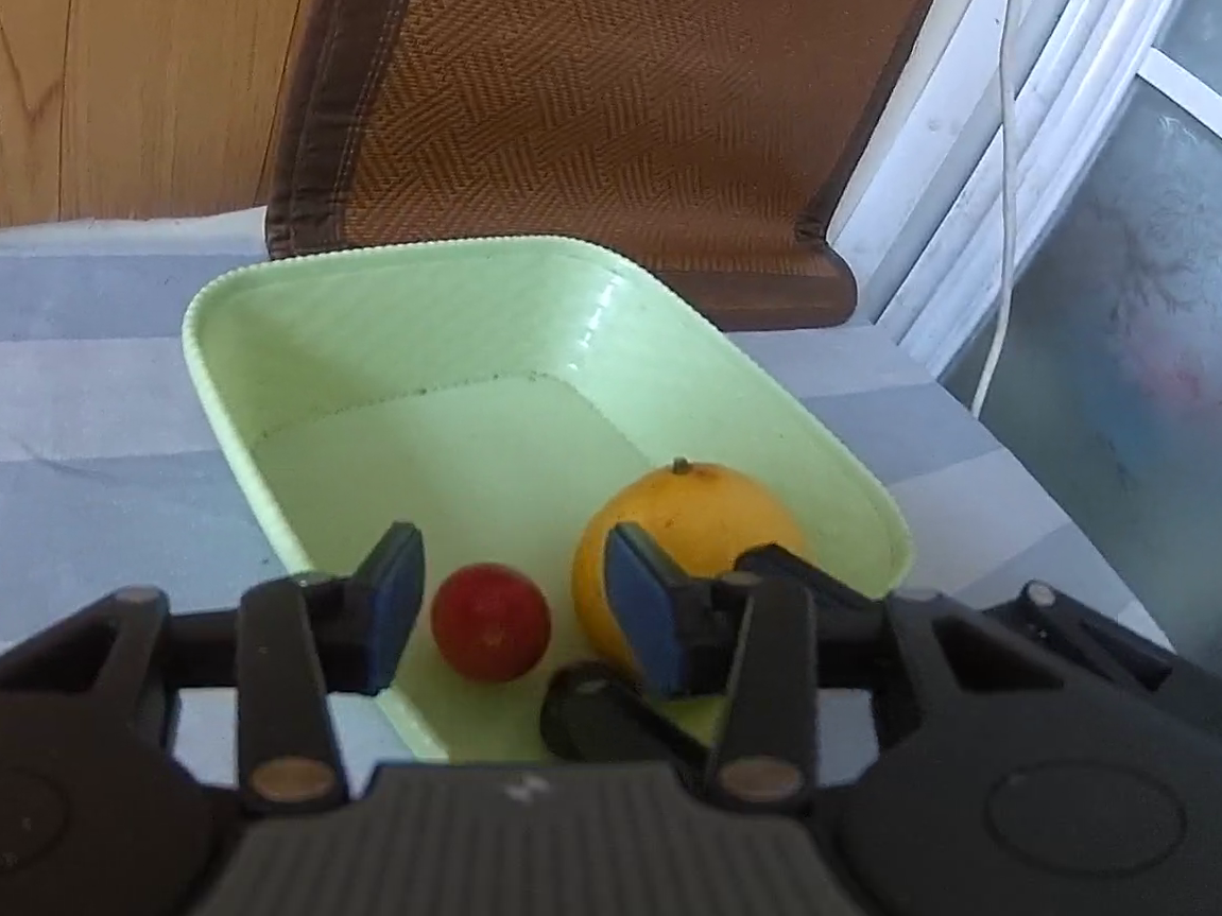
I'm trying to figure out if the red tomato at 492,622 or the light green tray at 316,293 is closer to the camera. Which?
=> The red tomato
What would you say the width of the red tomato at 492,622 is, in millimetres?
=> 28 millimetres
Which is at a greater distance from the camera, the brown woven cushion at 614,1 or the yellow-orange citrus at 709,511?
=> The brown woven cushion
Let me check the distance from the brown woven cushion at 614,1 to the red tomato at 492,622. I need it in millimetres.
=> 268 millimetres
